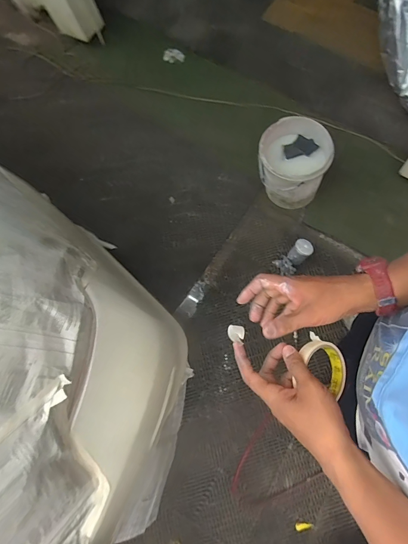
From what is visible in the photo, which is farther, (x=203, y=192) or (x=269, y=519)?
(x=203, y=192)

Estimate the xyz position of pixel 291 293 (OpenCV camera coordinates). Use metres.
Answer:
(0.120, 0.028, 0.430)

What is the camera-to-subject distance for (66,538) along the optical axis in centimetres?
72.2

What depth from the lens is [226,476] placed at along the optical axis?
131.6cm

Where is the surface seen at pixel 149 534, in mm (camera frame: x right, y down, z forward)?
(-176, 936, 1281)

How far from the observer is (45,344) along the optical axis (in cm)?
54.4

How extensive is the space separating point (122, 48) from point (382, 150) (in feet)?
4.744

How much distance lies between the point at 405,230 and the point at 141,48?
164.0 centimetres

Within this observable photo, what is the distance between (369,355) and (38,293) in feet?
1.601

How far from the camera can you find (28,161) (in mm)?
1716

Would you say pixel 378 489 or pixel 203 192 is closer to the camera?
pixel 378 489

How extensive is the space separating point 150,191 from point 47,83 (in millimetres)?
792

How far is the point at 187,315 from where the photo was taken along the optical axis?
1.484m

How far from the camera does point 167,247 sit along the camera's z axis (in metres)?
1.618

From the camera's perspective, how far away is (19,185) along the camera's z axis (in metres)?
0.984

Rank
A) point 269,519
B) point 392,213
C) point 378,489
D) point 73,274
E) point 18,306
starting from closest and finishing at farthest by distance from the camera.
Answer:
point 378,489, point 18,306, point 73,274, point 269,519, point 392,213

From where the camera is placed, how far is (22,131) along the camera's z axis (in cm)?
176.0

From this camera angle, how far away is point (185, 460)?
1.323 m

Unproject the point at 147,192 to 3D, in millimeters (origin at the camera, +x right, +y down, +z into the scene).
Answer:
(-250, -385, 1660)

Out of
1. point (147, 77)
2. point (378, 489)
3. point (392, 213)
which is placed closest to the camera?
point (378, 489)

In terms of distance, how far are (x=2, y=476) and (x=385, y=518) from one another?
48.5cm

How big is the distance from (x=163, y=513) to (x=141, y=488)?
35.0 centimetres
